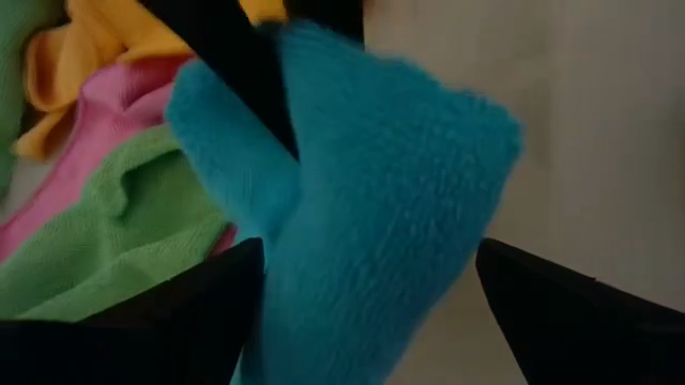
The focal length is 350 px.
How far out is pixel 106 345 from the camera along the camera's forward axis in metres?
0.045

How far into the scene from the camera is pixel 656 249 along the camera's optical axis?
5.20 inches

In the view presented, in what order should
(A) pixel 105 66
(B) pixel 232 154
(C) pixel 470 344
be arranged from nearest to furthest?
(B) pixel 232 154
(C) pixel 470 344
(A) pixel 105 66

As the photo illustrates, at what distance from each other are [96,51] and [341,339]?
0.770ft

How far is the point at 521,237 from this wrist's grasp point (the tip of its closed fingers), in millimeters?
73

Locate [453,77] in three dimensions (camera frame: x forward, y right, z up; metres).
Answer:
(0.167, 0.052, 0.057)

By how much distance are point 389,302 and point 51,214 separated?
233 millimetres

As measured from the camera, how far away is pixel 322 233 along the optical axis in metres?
0.075

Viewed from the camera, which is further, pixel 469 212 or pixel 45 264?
pixel 45 264

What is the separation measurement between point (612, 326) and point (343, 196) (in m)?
0.055

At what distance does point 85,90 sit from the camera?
0.642 feet

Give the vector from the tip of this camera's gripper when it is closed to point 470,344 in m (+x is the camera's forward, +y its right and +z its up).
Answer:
(0.031, 0.041, -0.042)

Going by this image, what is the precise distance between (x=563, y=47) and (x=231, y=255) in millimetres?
168

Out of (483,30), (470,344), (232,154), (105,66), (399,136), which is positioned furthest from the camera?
(105,66)

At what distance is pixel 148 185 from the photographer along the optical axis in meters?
0.182

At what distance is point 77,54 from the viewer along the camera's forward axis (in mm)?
209

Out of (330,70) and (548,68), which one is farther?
(548,68)

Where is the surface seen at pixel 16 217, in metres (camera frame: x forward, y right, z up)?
(0.219, -0.210, -0.014)

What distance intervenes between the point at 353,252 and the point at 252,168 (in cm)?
4.4

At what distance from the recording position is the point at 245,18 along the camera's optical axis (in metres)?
0.068

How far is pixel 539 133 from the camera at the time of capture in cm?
15.2

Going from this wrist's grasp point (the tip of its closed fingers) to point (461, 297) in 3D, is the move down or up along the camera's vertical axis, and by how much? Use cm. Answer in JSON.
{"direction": "down", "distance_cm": 2.4}

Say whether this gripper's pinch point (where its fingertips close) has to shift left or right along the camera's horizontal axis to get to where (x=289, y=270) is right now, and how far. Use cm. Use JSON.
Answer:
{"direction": "left", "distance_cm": 2.3}

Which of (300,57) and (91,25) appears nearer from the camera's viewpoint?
(300,57)

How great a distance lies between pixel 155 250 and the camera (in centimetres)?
17.2

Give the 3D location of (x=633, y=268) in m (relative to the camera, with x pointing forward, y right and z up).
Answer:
(0.133, 0.111, -0.029)
